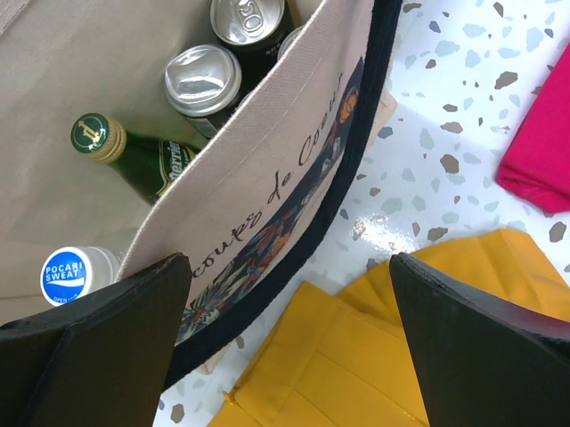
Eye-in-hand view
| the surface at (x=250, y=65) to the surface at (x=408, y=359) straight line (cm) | 25.7 |
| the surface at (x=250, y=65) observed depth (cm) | 25.1 |
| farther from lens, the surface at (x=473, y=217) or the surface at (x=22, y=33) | surface at (x=473, y=217) |
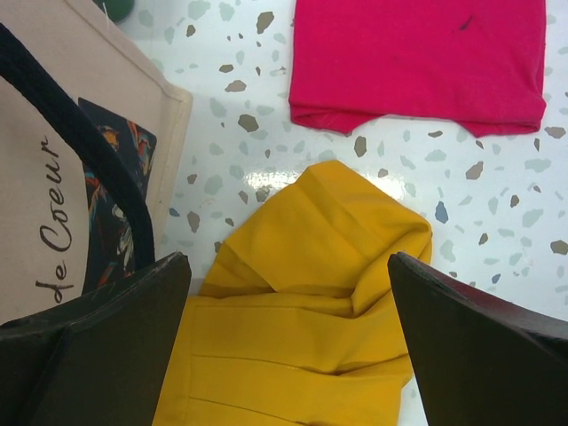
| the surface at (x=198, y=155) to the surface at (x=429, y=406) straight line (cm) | 29.7 |
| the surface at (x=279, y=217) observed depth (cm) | 31.8 |
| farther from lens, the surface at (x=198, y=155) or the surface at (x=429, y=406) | surface at (x=198, y=155) |
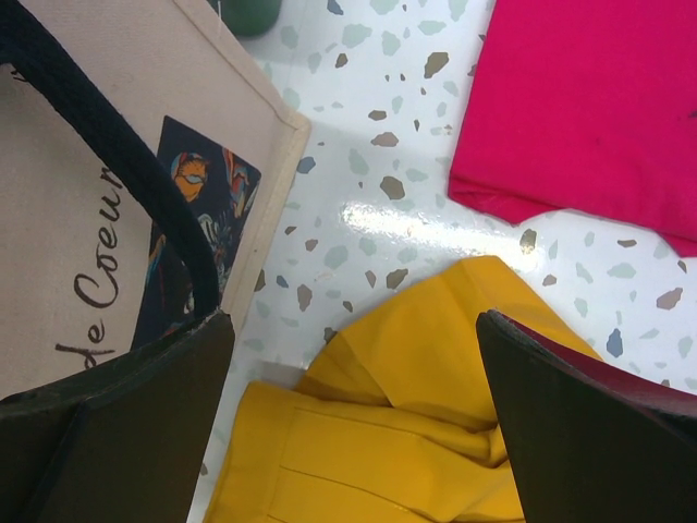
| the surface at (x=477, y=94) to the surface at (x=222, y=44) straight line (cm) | 19.8 |
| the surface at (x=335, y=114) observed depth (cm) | 33.7 |
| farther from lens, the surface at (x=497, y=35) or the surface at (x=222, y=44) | surface at (x=497, y=35) |
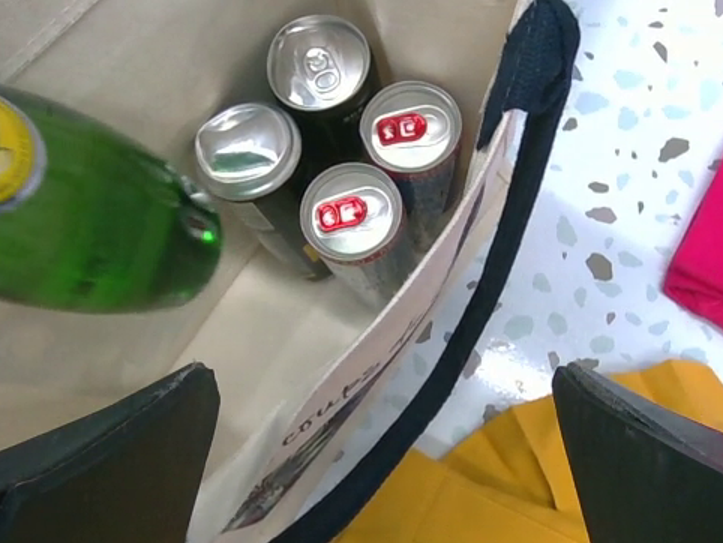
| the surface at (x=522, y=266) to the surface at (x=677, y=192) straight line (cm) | 11.9 |
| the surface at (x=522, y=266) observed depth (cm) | 40.9 |
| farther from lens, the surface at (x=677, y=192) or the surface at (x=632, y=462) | surface at (x=677, y=192) |
